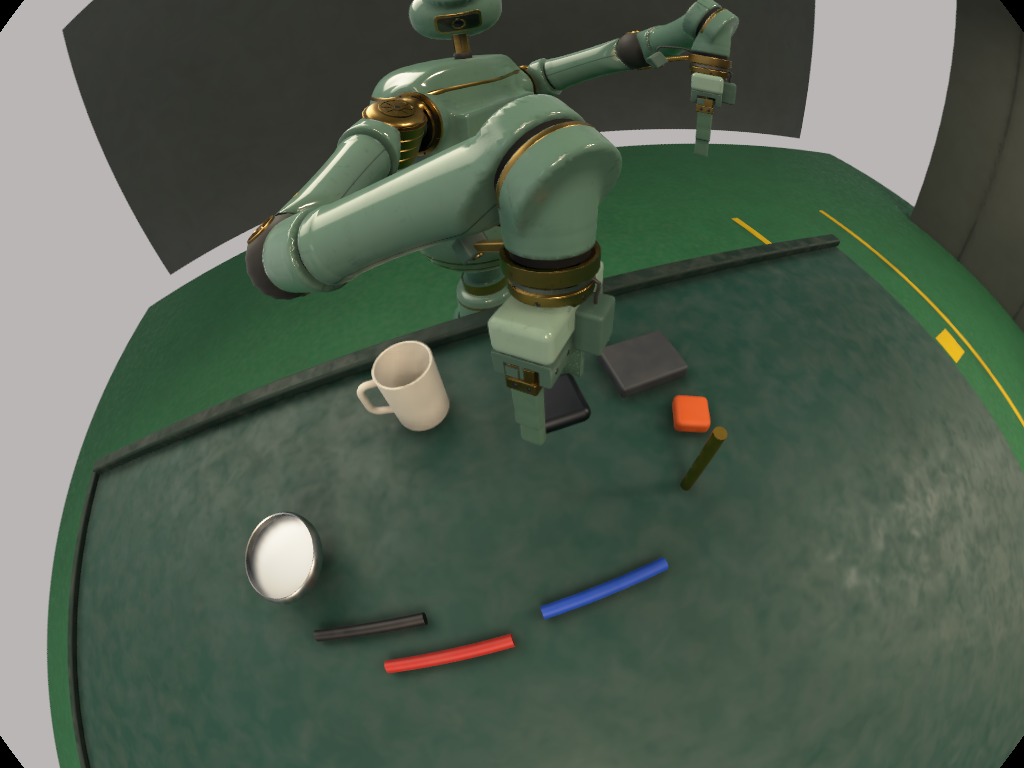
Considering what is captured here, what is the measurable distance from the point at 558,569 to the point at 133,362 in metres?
4.664

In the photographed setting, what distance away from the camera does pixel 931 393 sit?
1.400 feet

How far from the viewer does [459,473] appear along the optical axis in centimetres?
48.7

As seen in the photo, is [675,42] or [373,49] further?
[373,49]

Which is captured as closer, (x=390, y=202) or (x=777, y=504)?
(x=390, y=202)

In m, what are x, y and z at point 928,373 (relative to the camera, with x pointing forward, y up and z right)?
(0.456, 0.023, 0.924)

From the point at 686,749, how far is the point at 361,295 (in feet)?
8.842

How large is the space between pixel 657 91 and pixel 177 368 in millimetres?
6896

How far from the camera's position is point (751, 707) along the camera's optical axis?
243 millimetres

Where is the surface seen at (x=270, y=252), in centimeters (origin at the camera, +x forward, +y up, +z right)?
(27.0, 11.6, -21.4)

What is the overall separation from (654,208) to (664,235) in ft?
1.602

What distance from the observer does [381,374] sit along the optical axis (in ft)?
1.645

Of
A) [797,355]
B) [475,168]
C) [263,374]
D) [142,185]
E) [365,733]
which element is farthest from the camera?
[142,185]

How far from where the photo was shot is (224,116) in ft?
9.127

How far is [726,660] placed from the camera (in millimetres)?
289

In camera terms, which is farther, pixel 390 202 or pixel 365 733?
pixel 365 733

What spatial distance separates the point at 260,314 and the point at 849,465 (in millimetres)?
3368

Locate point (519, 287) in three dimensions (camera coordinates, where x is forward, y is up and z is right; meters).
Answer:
(0.242, 0.064, 0.005)

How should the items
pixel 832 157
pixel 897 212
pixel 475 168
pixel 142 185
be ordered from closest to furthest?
pixel 475 168
pixel 142 185
pixel 897 212
pixel 832 157

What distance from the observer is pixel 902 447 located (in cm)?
38.5

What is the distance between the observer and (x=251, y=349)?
223.4cm

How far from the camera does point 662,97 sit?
424.8 cm

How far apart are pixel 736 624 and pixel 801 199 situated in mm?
4620
